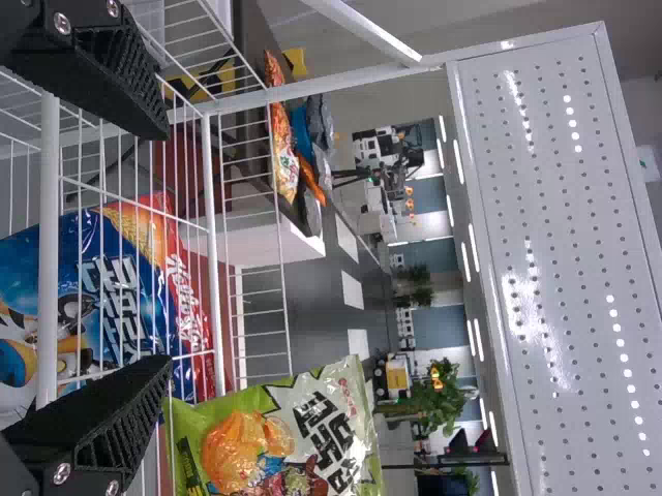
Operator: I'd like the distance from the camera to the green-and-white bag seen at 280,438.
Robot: Roughly 0.439 m from the viewpoint.
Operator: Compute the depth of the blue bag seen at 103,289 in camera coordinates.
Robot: Around 0.426 m.
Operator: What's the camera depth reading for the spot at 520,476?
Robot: Roughly 0.431 m from the viewpoint.
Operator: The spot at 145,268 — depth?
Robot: Somewhere near 0.443 m.
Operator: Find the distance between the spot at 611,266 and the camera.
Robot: Its depth is about 0.444 m.
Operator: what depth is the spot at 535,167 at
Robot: Roughly 0.475 m.
